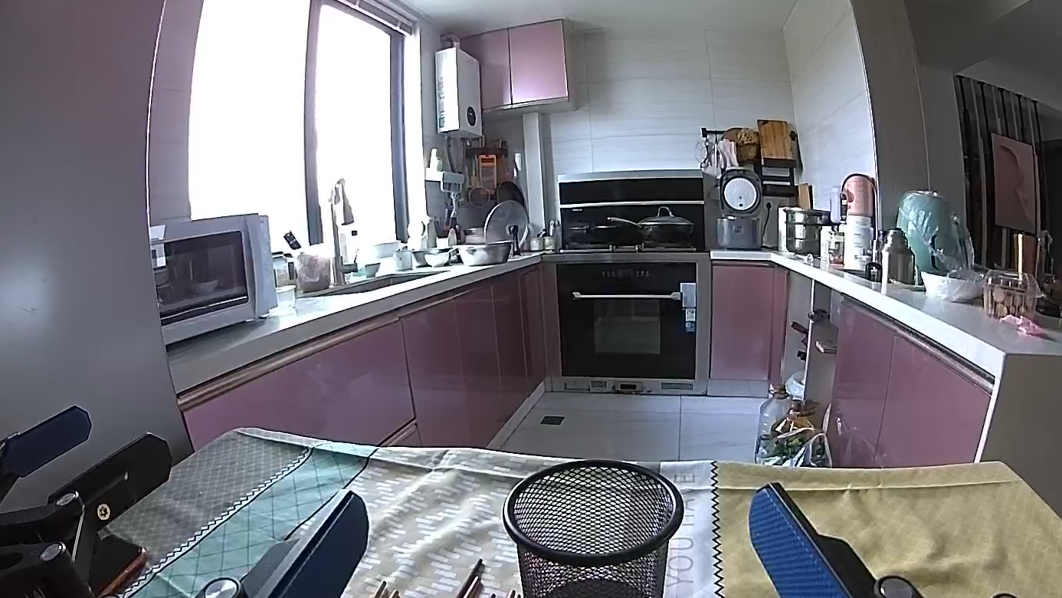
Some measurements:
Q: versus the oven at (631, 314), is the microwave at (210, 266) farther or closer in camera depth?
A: closer
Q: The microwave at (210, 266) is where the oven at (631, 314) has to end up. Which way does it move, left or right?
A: left
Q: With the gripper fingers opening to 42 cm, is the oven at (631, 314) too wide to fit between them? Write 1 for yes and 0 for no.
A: 1
